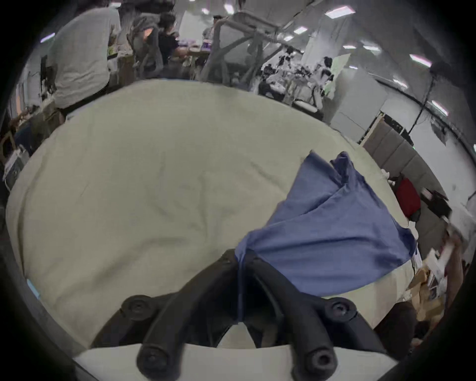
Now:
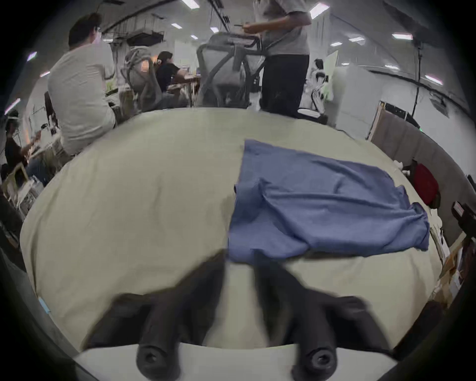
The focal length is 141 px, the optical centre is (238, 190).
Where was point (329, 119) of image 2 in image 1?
[325, 116]
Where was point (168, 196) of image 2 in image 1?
[172, 166]
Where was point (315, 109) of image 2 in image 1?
[313, 103]
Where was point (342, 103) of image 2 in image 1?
[341, 104]
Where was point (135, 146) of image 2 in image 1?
[135, 113]
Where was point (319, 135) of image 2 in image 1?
[315, 131]
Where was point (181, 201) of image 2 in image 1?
[185, 172]
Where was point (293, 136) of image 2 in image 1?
[292, 127]
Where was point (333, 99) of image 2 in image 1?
[332, 98]
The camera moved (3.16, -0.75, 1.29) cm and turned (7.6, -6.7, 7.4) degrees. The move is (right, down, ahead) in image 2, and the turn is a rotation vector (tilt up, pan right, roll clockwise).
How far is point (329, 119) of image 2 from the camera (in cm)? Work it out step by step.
In image 1: (325, 116)
Lens distortion: too large to triangulate
Depth ≈ 262.7 cm
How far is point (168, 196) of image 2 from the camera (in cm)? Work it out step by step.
In image 1: (172, 166)
Lens distortion: too large to triangulate
Depth ≈ 22.6 cm
